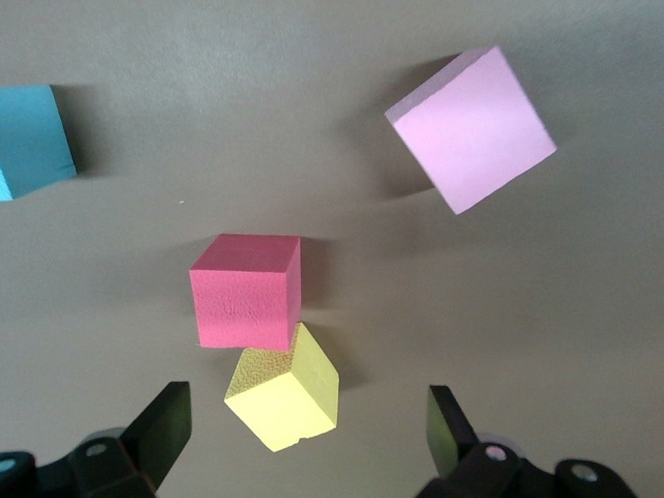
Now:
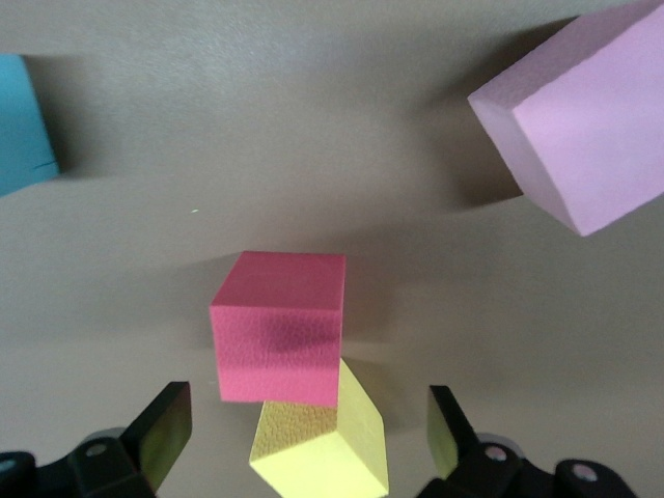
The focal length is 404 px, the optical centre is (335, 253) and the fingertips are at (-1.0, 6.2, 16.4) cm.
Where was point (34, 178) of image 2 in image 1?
[57, 178]
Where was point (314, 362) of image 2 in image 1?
[269, 314]
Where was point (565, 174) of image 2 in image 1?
[437, 168]
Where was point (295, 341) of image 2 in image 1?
[253, 297]
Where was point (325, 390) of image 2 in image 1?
[278, 337]
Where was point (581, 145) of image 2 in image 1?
[446, 148]
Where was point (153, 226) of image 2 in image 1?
[149, 215]
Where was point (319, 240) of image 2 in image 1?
[279, 225]
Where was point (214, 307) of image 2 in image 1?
[192, 271]
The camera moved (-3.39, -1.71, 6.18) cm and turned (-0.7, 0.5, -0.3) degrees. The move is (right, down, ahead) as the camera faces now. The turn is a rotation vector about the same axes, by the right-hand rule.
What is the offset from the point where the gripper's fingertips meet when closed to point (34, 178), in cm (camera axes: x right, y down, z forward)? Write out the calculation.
In image 1: (57, 178)
Lens distortion: small
Without the rotation = (57, 178) rotated by (0.7, -0.5, 0.3) degrees = (52, 171)
Parallax in x = 52 - 34 = 18 px
Pixels from centre = 52 - 335 = -283 px
Depth = (focal length * move right - pixels from centre * move ahead) / parallax = (404 * (-3.39) - (-283) * 6.18) / 18 = (-1369.56 - (-1748.94)) / 18 = 379.38 / 18 = 21.1 cm
Right of the camera ~ -15.9 cm
Down from the camera ~ -3.9 cm
Offset = (right, down, depth) - fingertips = (-15.9, -3.9, 21.1) - (-1.0, 6.2, 16.4) = (-14.9, -10.1, 4.7) cm
Would closing now pinch that exact spot? no
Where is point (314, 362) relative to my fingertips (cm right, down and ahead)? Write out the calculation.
In image 1: (269, 314)
Lens distortion: small
Without the rotation = (269, 314) rotated by (0.7, -0.5, 0.3) degrees = (265, 309)
Parallax in y = 309 - 362 = -53 px
Pixels from centre = 309 - 253 = 56 px
Depth = (focal length * move down - pixels from centre * move ahead) / parallax = (404 * (-1.71) - 56 * 6.18) / (-53) = (-690.84 - 346.08) / (-53) = -1036.92 / (-53) = 19.6 cm
Right of the camera = (x - centre x) * depth / focal length = (314 - 335) * 19.6 / 404 = -1.0 cm
Down from the camera = (y - centre y) * depth / focal length = (362 - 253) * 19.6 / 404 = 5.3 cm
Offset = (right, down, depth) - fingertips = (-1.0, 5.3, 19.6) - (-1.0, 6.2, 16.4) = (0.0, -0.9, 3.2) cm
Would closing now pinch that exact spot? no
